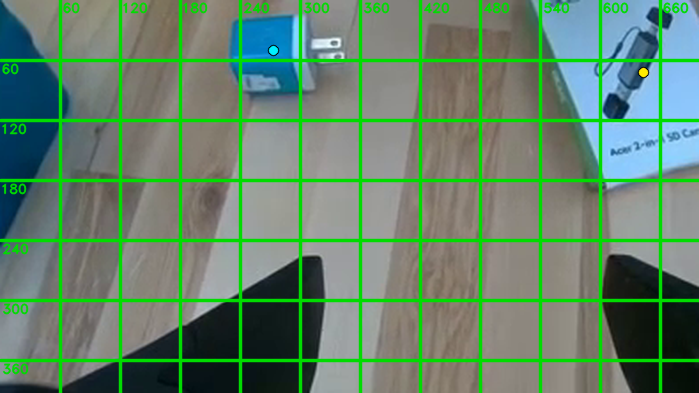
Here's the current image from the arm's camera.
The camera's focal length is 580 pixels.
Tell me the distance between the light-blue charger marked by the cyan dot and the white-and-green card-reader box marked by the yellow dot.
Roughly 19.1 cm
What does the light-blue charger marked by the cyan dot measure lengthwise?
Roughly 5.8 cm
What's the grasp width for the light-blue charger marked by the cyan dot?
Roughly 3.8 cm
